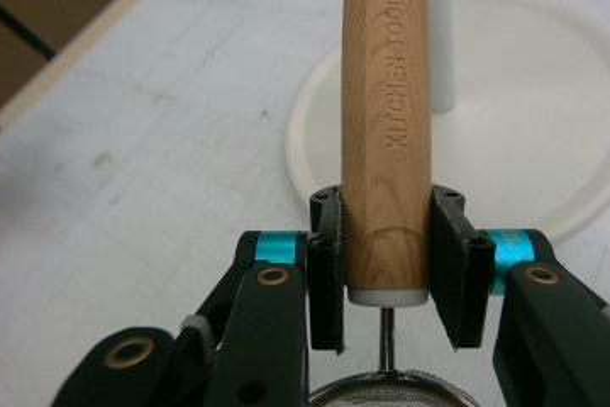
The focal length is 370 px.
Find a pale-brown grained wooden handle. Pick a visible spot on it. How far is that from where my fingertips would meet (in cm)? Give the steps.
Where the fingertips would meet: at (374, 224), depth: about 11.2 cm
Pale-brown grained wooden handle: at (387, 89), depth: about 9.7 cm
Ahead = object depth - fingertip depth = 9.7 - 11.2 = -1.5 cm
Right of the fingertips: about 0.2 cm
Down from the fingertips: about -3.7 cm
Total distance = sqrt(ahead^2 + right^2 + down^2) = sqrt((-1.5)^2 + 0.2^2 + (-3.7)^2) = 4.0 cm
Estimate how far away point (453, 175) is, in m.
0.200
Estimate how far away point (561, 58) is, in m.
0.214
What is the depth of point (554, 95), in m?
0.203
